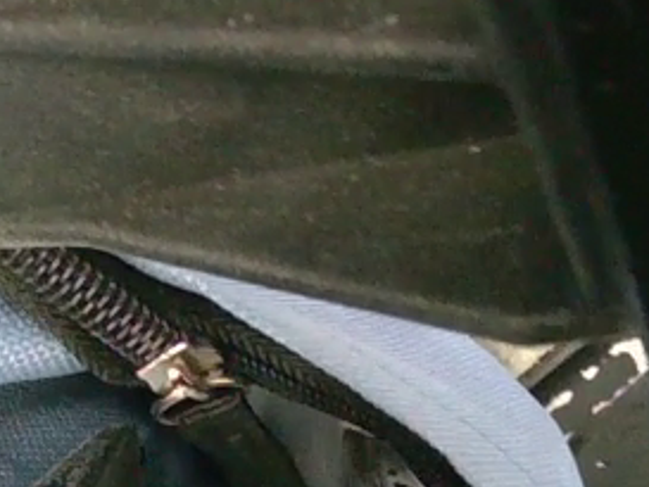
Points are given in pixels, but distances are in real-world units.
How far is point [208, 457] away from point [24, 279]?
4.3cm
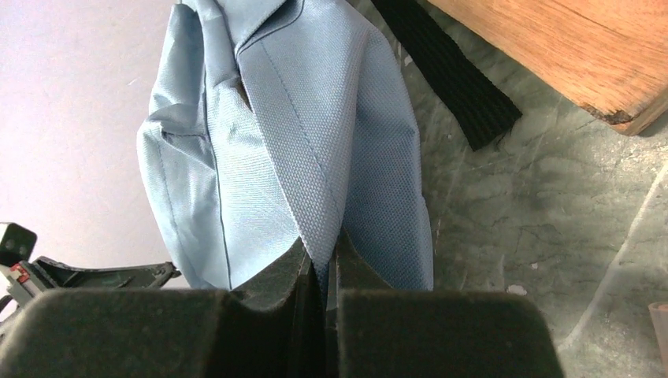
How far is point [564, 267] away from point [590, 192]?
3.1cm
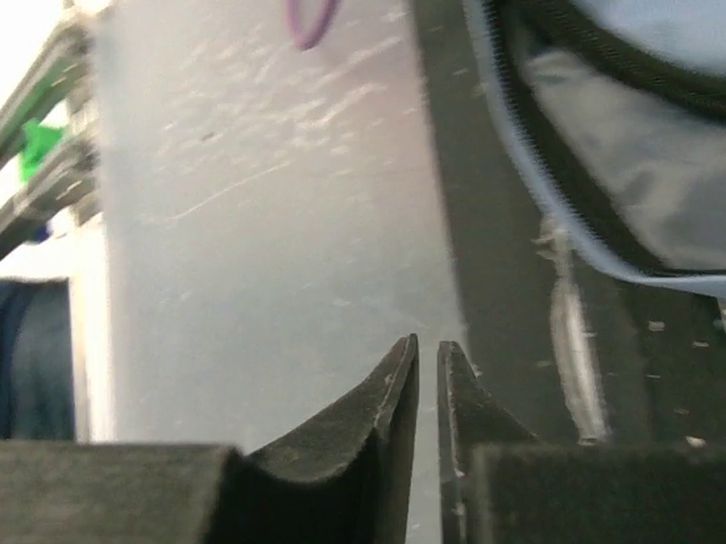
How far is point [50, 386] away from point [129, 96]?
43.7cm
